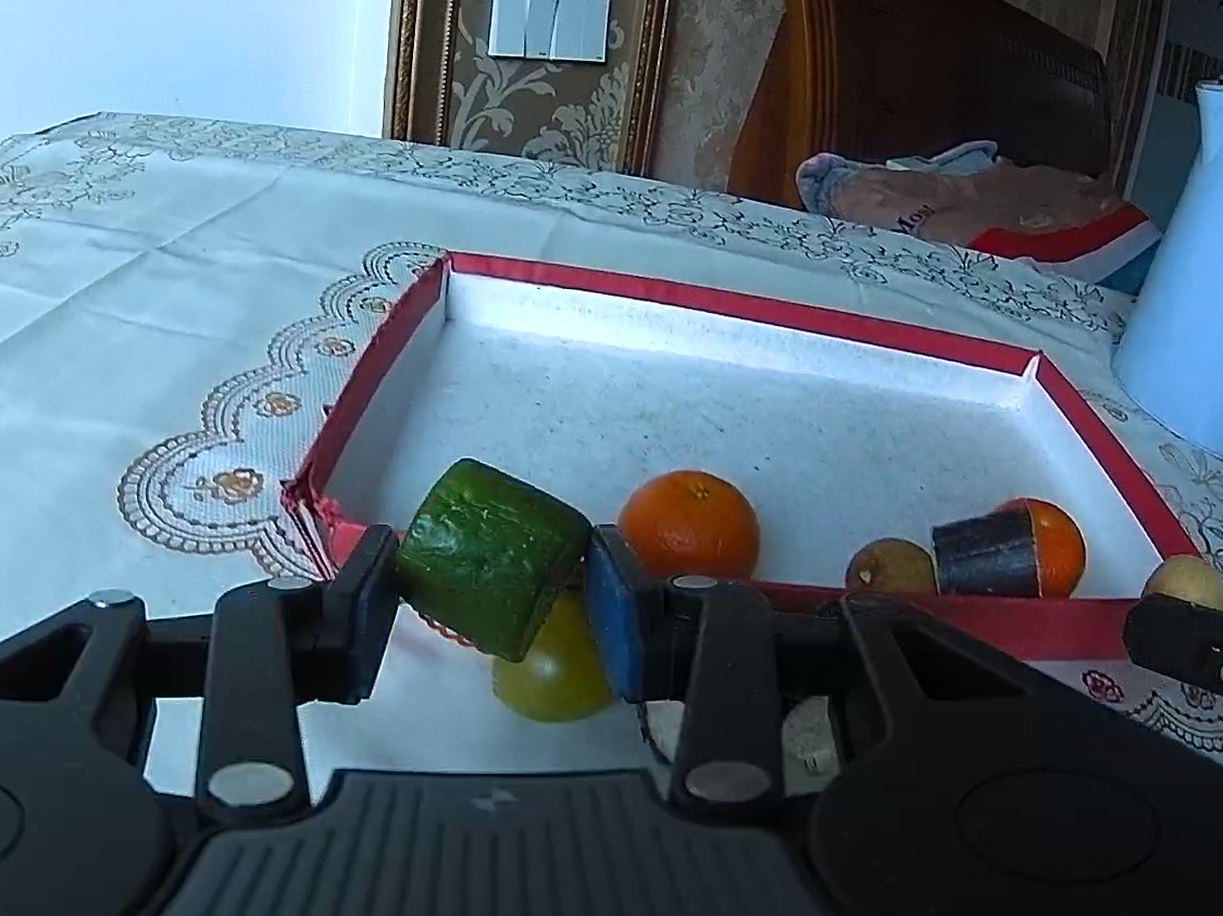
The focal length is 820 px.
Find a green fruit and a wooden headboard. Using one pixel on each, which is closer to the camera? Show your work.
Green fruit: pixel (485, 555), depth ≈ 13.4 cm
Wooden headboard: pixel (895, 54), depth ≈ 128.0 cm
Depths: 13.4 < 128.0
Closer to the camera: green fruit
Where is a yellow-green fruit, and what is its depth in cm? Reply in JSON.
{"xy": [557, 682], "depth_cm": 18.4}
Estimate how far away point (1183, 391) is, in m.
0.370
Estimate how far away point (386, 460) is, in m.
0.284
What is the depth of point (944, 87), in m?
1.400
